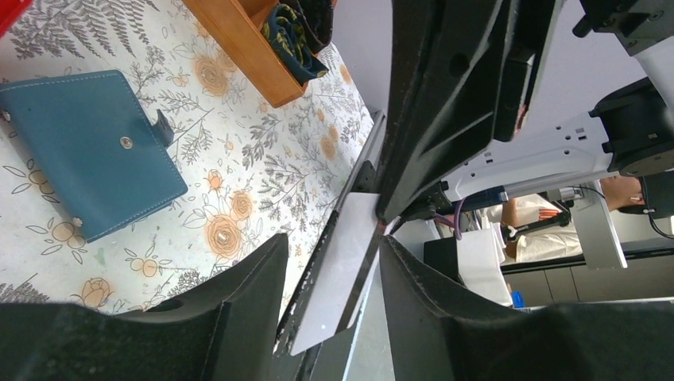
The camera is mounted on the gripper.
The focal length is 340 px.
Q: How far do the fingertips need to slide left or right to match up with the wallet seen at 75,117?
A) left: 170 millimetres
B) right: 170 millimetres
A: A
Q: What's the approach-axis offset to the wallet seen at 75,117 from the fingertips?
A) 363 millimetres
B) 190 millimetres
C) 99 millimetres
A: C
